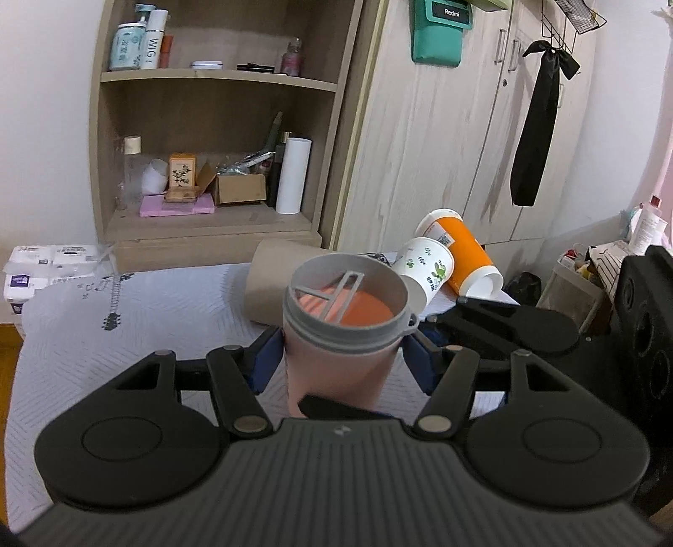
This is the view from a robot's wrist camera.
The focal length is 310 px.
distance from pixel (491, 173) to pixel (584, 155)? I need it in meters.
It's about 0.725 meters.
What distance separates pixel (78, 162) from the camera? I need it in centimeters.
It's 63.2 centimeters away.
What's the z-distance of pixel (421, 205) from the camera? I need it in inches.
It's 29.4 inches away.
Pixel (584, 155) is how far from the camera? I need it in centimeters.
103.1 centimeters, roughly.
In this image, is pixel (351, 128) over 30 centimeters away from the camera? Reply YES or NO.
YES
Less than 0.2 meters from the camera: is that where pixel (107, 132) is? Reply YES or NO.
NO
